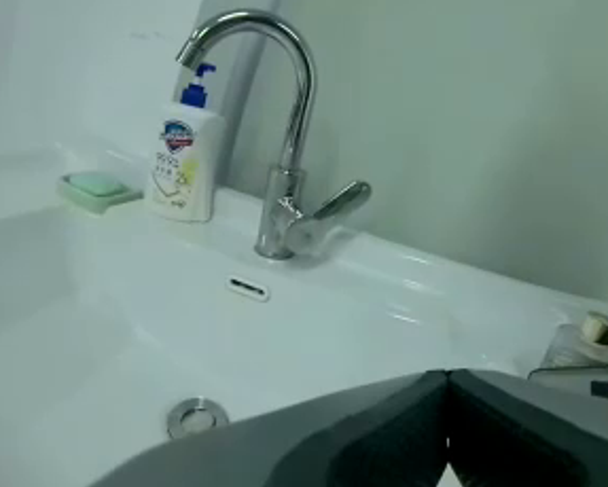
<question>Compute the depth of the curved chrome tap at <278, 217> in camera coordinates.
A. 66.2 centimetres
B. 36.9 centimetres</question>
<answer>B</answer>
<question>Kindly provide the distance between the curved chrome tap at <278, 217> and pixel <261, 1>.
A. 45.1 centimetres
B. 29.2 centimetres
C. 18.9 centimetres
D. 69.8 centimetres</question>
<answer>A</answer>
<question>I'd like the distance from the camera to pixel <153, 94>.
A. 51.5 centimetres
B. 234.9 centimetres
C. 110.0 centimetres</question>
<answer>A</answer>
